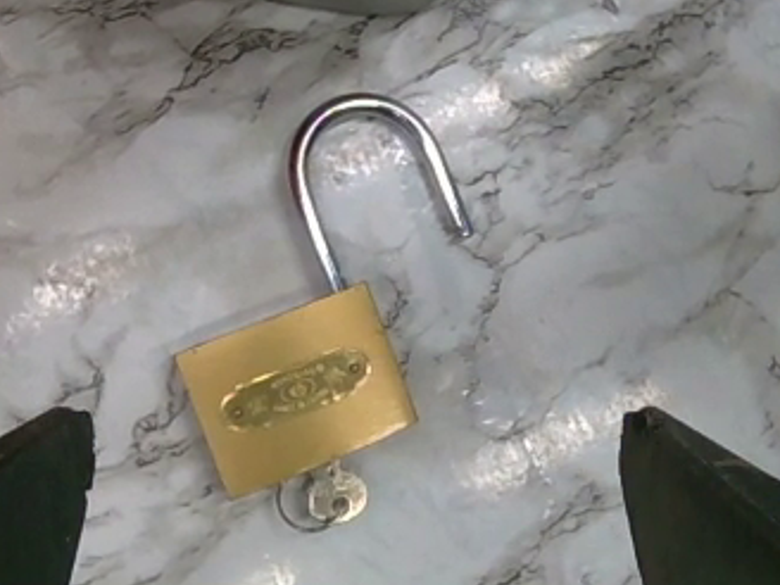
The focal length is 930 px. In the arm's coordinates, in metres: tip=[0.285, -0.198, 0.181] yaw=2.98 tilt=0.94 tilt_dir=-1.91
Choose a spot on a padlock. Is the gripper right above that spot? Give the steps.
Padlock: at (296, 391)
Where the gripper would land: (267, 390)
Offset right in the picture: about 0.008 m
Offset up in the picture: about 0.000 m
Picture right, in the arm's axes = (cos(yaw), sin(yaw)) = (cos(2.98), sin(2.98)) = (-0.987, 0.161)
Picture up, in the arm's axes = (-sin(yaw), cos(yaw)) = (-0.161, -0.987)
Move = offset right * picture right + offset up * picture up = 0.008 * (-0.987, 0.161) + 0.000 * (-0.161, -0.987) = (-0.008, 0.001) m
New position = tip + move = (0.285, -0.198) + (-0.008, 0.001) = (0.277, -0.197) m
Distance to move = sqrt((-0.008)^2 + 0.001^2) = 0.008 m
Lined up (within 0.02 m)? 0.008 < 0.02, so yes
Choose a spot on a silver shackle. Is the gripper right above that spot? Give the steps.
Silver shackle: at (384, 108)
Where the gripper would land: (267, 390)
Offset right in the picture: about 0.039 m
Offset up in the picture: about 0.095 m
Picture right, in the arm's axes = (cos(yaw), sin(yaw)) = (cos(2.98), sin(2.98)) = (-0.987, 0.161)
Picture up, in the arm's axes = (-sin(yaw), cos(yaw)) = (-0.161, -0.987)
Move = offset right * picture right + offset up * picture up = 0.039 * (-0.987, 0.161) + 0.095 * (-0.161, -0.987) = (-0.054, -0.087) m
New position = tip + move = (0.285, -0.198) + (-0.054, -0.087) = (0.231, -0.285) m
Distance to move = sqrt((-0.054)^2 + (-0.087)^2) = 0.102 m
Lined up (within 0.02 m)? 0.102 >= 0.02, so no
